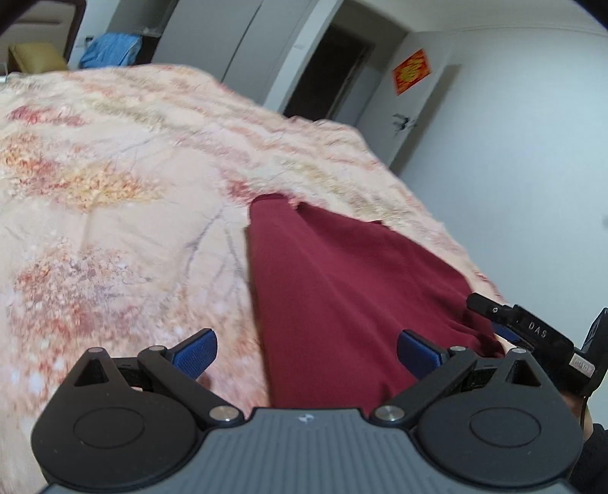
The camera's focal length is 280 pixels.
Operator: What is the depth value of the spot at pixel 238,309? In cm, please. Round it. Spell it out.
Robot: Twenty centimetres
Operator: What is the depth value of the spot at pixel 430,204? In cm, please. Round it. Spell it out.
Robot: Two hundred nine centimetres
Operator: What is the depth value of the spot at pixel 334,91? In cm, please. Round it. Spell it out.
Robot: Three hundred seventy-two centimetres
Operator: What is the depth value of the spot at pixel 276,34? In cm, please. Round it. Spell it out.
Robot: Two hundred centimetres
